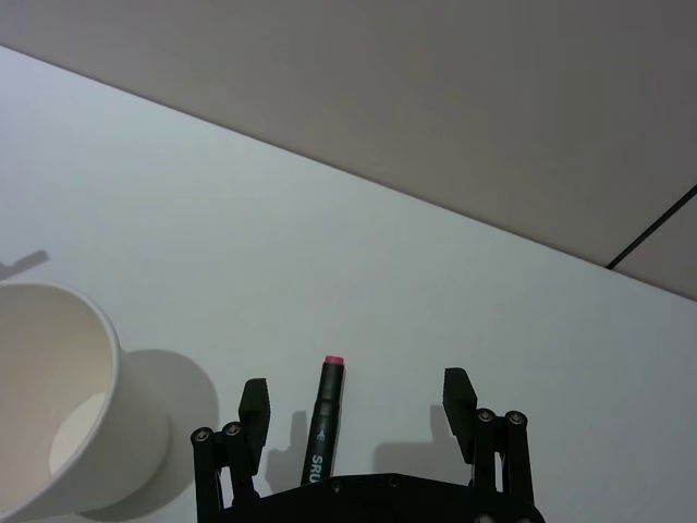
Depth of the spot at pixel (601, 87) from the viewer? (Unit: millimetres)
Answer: 215 millimetres
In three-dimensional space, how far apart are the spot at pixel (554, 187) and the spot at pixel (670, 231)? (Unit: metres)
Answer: 0.075 metres
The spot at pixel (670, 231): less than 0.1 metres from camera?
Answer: no
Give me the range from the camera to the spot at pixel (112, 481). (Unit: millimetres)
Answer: 184 millimetres
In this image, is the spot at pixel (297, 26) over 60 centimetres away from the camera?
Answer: no
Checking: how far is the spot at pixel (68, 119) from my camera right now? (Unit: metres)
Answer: 0.370 metres
